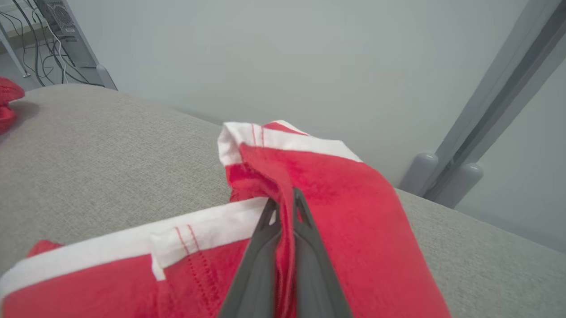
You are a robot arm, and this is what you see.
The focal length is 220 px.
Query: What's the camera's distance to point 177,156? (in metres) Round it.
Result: 0.23
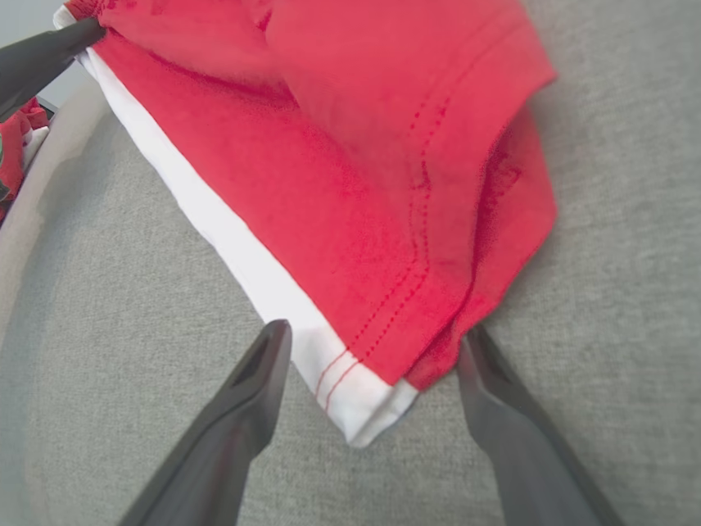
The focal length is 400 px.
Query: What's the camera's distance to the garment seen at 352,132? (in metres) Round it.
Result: 0.10
